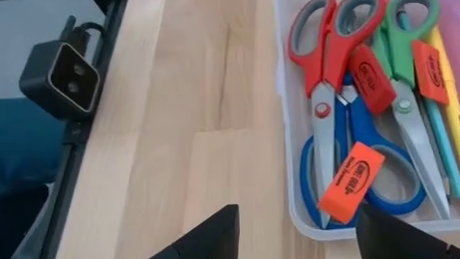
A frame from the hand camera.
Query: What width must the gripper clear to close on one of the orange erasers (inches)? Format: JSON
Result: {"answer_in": 0.8}
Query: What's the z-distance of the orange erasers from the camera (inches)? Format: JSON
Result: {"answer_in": 7.4}
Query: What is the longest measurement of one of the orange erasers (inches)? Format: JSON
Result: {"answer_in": 2.0}
